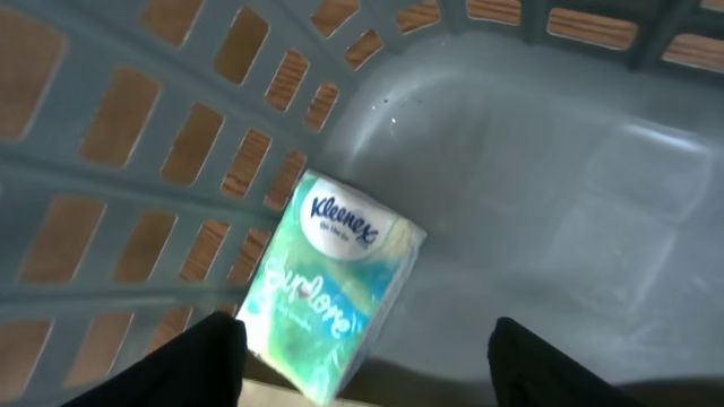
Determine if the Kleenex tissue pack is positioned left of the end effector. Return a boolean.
True
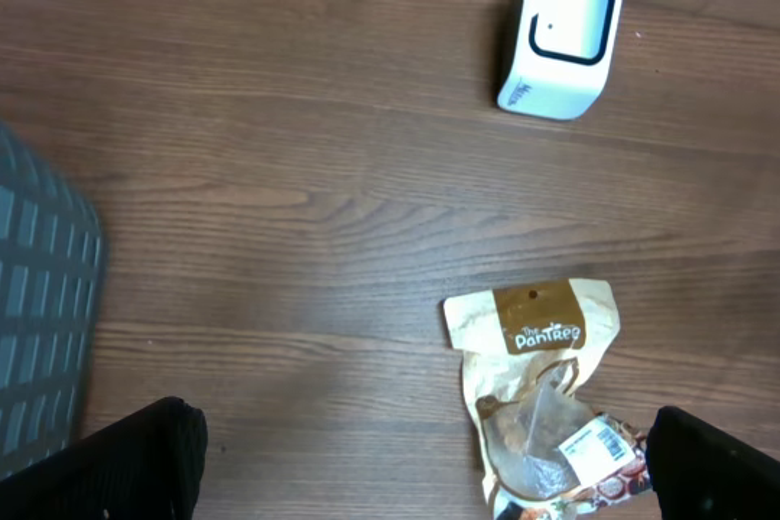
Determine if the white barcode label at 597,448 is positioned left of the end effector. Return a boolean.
False
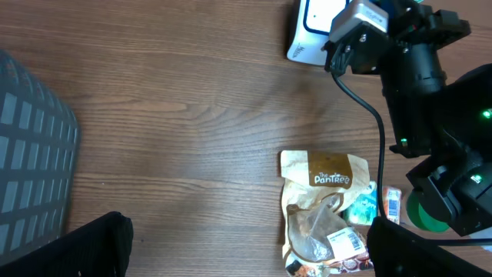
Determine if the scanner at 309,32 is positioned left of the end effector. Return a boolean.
False
